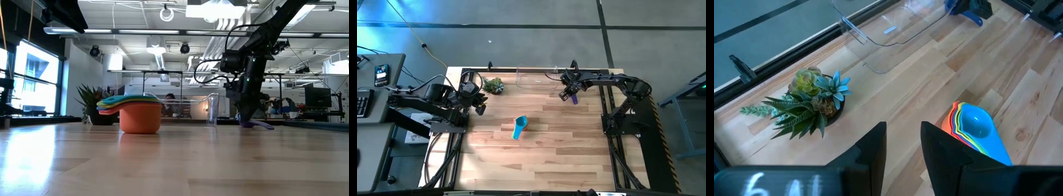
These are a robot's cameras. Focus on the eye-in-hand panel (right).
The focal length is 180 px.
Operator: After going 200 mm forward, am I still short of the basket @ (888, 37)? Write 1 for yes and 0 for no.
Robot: 1
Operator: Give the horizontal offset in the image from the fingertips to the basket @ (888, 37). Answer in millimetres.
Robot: It comes to 14 mm left.
